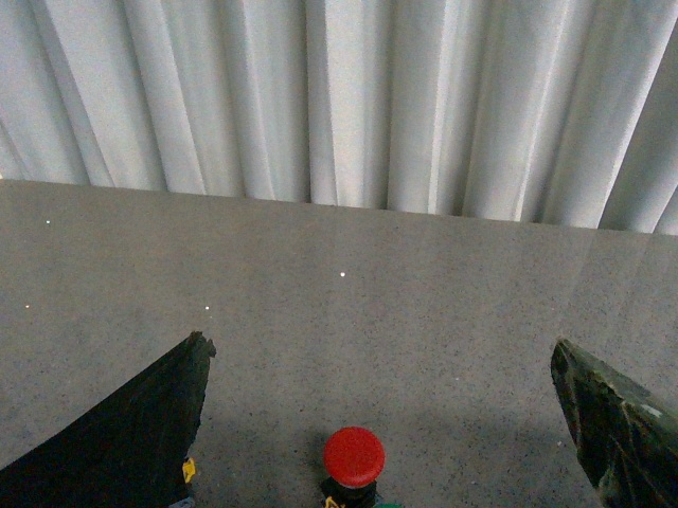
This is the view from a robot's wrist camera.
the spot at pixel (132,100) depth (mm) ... 678
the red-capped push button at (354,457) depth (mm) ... 255
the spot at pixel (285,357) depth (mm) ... 422
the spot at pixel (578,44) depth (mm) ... 539
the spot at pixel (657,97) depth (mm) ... 545
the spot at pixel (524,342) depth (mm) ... 438
